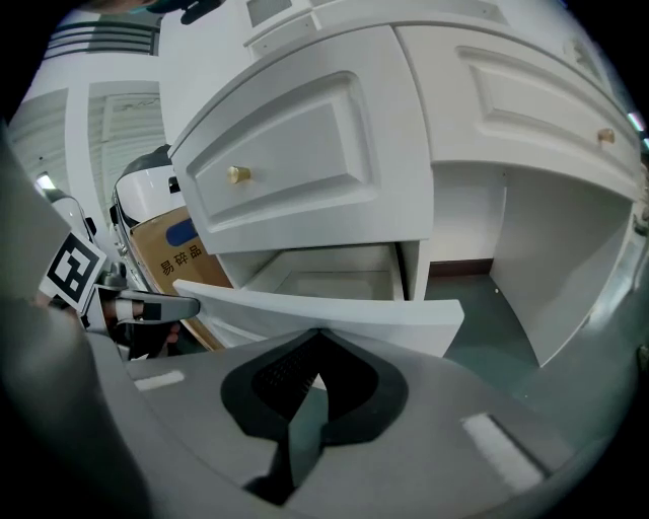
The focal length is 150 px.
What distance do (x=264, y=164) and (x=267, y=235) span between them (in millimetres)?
87

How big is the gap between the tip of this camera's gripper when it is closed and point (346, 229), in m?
0.10

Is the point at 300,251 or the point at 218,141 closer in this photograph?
the point at 218,141

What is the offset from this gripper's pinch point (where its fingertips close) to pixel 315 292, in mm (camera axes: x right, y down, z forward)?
(-14, 35, 267)

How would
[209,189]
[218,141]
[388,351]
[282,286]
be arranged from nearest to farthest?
[388,351], [218,141], [209,189], [282,286]

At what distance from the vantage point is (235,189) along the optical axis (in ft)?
0.57

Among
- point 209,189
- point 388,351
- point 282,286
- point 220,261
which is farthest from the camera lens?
point 282,286

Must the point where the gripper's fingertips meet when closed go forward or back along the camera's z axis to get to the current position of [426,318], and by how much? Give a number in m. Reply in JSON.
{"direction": "back", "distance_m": 0.025}

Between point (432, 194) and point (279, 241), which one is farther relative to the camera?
point (279, 241)

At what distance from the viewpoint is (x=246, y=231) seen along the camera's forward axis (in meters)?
0.20

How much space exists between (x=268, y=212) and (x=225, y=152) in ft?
0.32

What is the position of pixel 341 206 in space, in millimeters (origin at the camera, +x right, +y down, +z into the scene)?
(17, -49, 145)

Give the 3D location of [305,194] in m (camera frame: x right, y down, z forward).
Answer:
(-0.019, -0.065, 0.152)

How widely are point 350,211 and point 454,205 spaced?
71.8 cm

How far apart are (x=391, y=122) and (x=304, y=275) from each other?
0.41 m

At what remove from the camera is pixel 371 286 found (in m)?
0.34

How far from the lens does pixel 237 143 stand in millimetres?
142

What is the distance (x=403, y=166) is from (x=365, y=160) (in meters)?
0.03

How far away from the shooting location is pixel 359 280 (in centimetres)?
37.1

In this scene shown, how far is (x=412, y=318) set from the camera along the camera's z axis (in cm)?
8.5

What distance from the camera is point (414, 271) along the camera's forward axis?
18.4 cm

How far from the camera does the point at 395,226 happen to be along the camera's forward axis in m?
0.14

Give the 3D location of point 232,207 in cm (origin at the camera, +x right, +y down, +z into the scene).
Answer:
(-12.9, -7.0, 19.3)

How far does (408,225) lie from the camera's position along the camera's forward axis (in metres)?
0.13

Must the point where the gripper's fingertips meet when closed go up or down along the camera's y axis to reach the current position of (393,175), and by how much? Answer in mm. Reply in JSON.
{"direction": "up", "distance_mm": 123}

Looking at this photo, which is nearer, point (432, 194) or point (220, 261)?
point (432, 194)

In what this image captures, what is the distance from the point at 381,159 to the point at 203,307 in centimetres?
27.1
